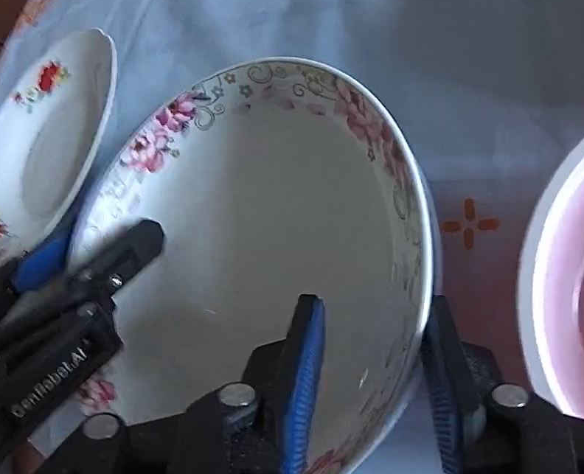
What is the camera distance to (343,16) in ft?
0.713

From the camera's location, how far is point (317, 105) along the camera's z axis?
0.170 m

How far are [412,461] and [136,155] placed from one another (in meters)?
0.181

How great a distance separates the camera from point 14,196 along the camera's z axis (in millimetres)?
306

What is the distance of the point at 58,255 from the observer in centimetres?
22.1

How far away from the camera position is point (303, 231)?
175 millimetres

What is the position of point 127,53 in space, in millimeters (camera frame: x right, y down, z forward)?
(-127, -130, 301)

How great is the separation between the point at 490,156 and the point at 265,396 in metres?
0.131

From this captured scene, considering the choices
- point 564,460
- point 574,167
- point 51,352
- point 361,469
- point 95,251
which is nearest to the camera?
point 564,460

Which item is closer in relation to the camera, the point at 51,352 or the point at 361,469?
the point at 51,352

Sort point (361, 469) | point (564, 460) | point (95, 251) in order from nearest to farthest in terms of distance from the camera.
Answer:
point (564, 460) < point (361, 469) < point (95, 251)

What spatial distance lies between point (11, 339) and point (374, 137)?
152mm

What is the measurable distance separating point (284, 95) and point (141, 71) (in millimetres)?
154

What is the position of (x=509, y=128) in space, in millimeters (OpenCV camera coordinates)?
(87, -43, 164)

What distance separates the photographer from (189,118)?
0.670 ft

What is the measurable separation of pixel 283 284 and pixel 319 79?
79 mm

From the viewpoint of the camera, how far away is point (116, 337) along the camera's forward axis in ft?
0.494

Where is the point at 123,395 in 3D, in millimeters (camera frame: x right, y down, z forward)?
(-76, 70, 183)

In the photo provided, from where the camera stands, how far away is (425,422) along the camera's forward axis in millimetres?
149

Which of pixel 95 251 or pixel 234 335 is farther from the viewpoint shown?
pixel 95 251

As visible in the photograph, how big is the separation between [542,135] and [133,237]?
7.03 inches

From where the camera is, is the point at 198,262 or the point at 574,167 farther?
the point at 198,262

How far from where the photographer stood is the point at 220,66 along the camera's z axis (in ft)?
0.810
